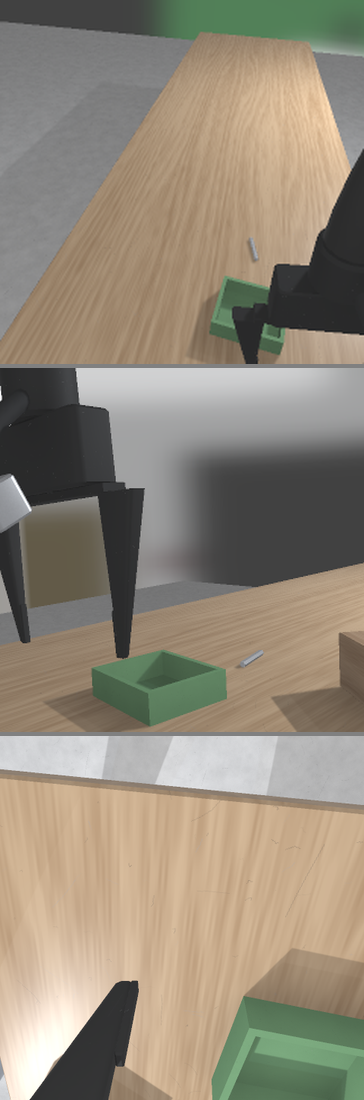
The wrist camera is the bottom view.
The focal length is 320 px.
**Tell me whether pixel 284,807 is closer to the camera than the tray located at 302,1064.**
yes

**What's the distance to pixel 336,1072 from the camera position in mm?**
246 millimetres

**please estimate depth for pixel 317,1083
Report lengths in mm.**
253 millimetres

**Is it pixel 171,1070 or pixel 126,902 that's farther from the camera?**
pixel 171,1070

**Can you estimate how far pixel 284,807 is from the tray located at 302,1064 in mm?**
190 millimetres

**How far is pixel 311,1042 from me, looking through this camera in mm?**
198 millimetres

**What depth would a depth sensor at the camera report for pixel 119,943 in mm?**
206 millimetres

